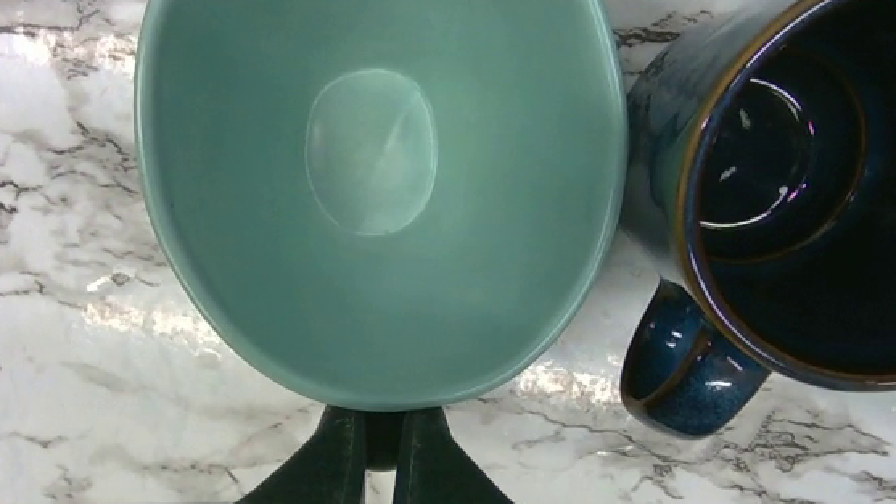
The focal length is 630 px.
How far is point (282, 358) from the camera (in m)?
0.120
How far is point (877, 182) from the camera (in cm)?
13.5
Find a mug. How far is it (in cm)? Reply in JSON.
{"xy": [777, 205], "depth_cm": 15.7}
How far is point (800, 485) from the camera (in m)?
0.192
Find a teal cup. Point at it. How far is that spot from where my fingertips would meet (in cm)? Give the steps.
Where the fingertips would meet: pixel (393, 401), depth ≈ 14.9 cm
Teal cup: pixel (380, 113), depth ≈ 16.0 cm
Ahead = object depth − fingertip depth = 16.0 − 14.9 = 1.1 cm
Right of the fingertips ≈ -0.4 cm
Down from the fingertips ≈ -7.1 cm
Straight-line distance = √(ahead² + right² + down²) = √(1.1² + (-0.4)² + (-7.1)²) = 7.2 cm
